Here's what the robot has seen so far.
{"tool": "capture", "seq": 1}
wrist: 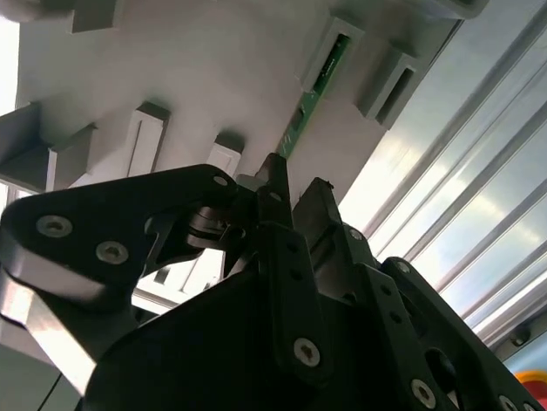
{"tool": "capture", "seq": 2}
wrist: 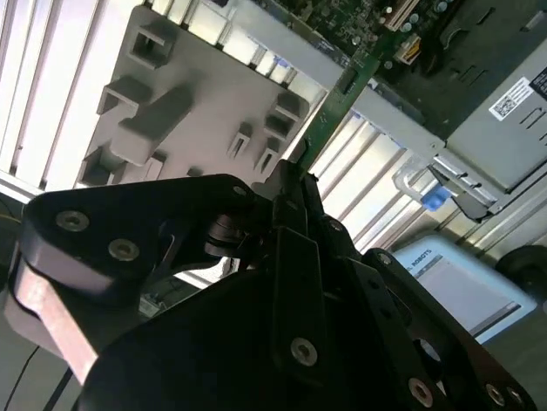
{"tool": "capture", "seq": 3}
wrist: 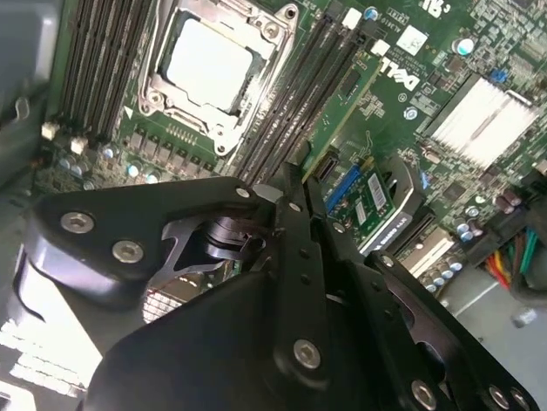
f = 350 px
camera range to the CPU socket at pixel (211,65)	201 millimeters
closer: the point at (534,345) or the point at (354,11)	the point at (354,11)
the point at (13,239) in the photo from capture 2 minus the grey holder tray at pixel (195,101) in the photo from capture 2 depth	1162 millimeters
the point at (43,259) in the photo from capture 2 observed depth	69 millimeters
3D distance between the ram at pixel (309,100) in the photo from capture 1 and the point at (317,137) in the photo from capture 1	29 millimeters
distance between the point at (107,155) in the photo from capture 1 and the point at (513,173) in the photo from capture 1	259 millimeters
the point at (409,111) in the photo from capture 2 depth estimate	256 millimeters
